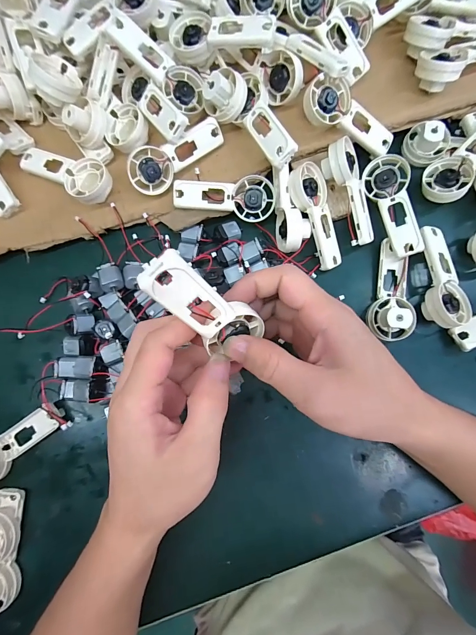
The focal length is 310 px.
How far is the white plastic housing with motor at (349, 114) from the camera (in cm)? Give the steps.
Opposite edges: (305, 90), (393, 138)
Actual span ≈ 9.1 cm
Span in pixels = √((393 - 305)² + (138 - 90)²) = 100 px
Depth = focal length · actual span / span in pixels = 310 · 9.1 / 100 = 28.2 cm
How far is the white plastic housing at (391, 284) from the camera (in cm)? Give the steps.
Opposite edges: (404, 257), (387, 342)
Actual span ≈ 7.8 cm
Span in pixels = √((404 - 387)² + (342 - 257)²) = 87 px
Depth = focal length · actual span / span in pixels = 310 · 7.8 / 87 = 27.8 cm
